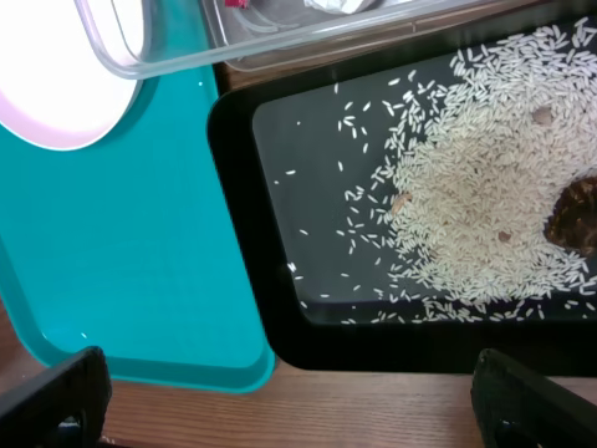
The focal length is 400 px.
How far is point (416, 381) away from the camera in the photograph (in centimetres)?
29.3

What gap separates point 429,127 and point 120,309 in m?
0.313

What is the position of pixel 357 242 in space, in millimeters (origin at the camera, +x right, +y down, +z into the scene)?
(40, 12, 272)

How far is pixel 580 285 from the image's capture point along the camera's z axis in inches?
9.24

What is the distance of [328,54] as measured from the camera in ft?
0.765

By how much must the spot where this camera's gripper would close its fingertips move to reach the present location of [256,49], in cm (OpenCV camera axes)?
(-1.3, -10.0, 5.6)

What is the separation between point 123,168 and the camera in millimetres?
317

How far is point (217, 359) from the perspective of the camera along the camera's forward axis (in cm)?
35.4

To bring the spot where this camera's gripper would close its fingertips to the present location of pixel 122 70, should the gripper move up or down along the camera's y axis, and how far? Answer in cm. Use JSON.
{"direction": "up", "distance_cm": 10.0}

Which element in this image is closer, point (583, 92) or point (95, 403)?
point (95, 403)

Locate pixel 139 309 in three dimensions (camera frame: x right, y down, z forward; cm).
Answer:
(-14.6, 7.8, 36.7)

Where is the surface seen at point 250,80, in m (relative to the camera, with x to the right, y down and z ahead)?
(-0.031, -0.092, 0.258)

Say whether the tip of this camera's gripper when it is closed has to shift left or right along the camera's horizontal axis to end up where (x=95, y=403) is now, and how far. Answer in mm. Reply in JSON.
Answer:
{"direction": "left", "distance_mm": 43}

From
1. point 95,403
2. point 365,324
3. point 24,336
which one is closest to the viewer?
point 95,403

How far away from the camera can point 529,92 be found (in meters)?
0.210

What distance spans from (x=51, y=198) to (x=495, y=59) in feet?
1.185

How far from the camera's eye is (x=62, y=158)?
33.5 cm

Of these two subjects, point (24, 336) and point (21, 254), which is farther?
point (24, 336)

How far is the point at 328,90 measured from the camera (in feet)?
0.802

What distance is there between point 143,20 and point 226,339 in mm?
247

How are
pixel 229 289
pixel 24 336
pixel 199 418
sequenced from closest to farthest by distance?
1. pixel 229 289
2. pixel 199 418
3. pixel 24 336

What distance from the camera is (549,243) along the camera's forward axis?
0.231 metres

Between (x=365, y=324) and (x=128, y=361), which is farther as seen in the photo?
(x=128, y=361)

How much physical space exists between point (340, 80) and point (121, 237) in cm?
22.7

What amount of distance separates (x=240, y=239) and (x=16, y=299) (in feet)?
1.002

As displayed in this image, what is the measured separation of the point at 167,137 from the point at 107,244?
12.3cm

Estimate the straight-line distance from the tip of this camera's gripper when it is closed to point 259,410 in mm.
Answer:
295
